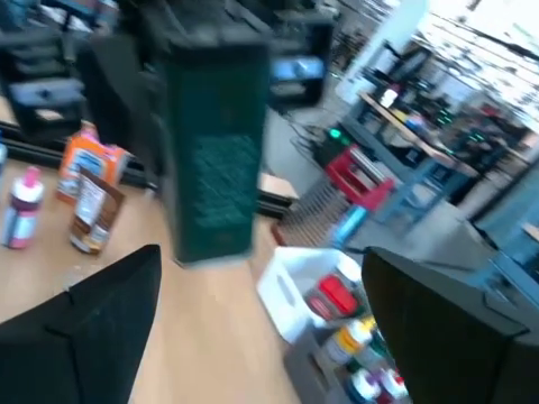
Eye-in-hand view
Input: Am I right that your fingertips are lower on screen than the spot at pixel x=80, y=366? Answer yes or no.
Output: No.
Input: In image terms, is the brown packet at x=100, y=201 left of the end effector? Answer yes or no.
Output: Yes.
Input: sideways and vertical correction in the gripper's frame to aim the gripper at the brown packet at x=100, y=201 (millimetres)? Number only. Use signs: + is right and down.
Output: (-182, 113)
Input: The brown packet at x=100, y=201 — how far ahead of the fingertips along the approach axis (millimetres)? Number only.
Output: 349
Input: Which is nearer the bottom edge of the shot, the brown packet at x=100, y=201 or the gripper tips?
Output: The gripper tips.
